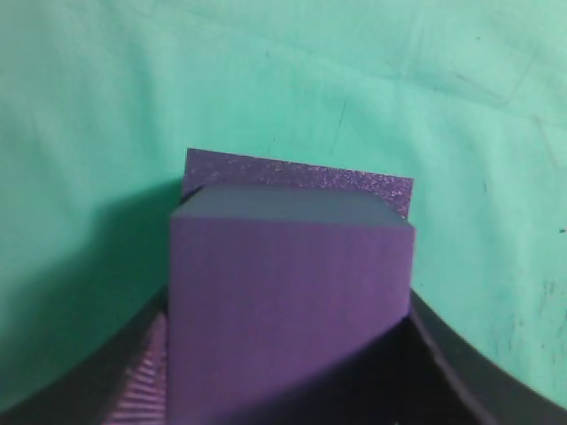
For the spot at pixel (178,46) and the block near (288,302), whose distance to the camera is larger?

spot at pixel (178,46)

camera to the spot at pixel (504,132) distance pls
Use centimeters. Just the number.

21.9

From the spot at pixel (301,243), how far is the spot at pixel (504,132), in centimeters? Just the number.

16.9

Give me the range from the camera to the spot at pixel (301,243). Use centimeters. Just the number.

9.4

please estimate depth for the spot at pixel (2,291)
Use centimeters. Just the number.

24.2

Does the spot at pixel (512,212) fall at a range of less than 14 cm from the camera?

no

